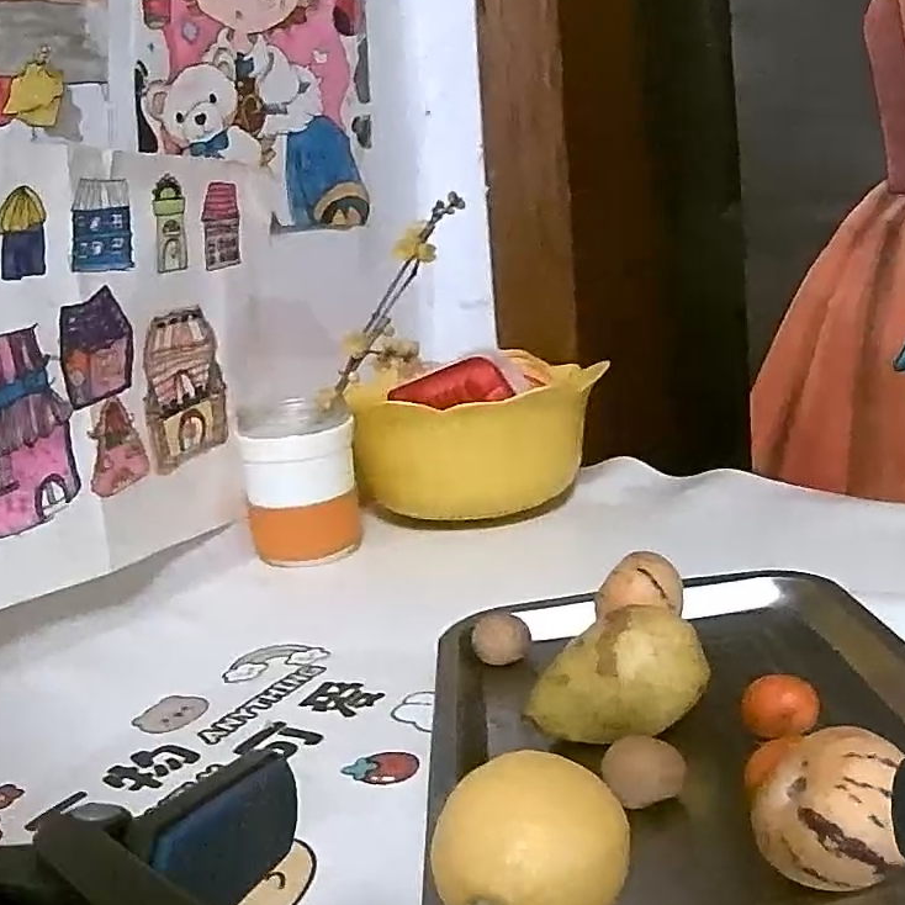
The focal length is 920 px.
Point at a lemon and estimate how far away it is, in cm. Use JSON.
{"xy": [532, 836], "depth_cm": 23.3}
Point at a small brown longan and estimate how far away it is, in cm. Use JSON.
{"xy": [497, 635], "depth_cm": 44.4}
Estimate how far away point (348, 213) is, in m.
0.709
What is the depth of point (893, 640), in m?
0.390
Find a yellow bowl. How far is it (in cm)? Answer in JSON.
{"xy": [504, 458], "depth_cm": 64.3}
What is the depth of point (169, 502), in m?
0.552
